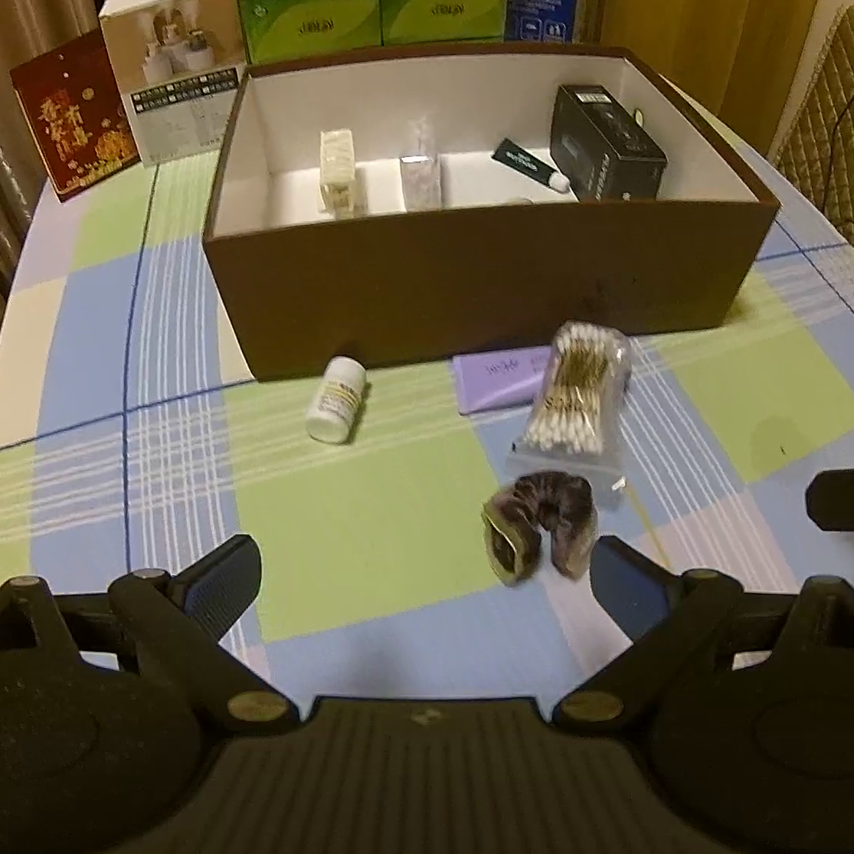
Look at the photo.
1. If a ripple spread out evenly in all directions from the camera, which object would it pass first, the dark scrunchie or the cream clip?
the dark scrunchie
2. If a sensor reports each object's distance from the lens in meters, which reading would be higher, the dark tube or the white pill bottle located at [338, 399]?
the dark tube
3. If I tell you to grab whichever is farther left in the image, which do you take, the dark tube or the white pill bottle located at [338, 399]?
the white pill bottle
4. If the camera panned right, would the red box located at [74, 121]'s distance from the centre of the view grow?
yes
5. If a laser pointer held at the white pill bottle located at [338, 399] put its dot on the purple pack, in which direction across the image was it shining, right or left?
right
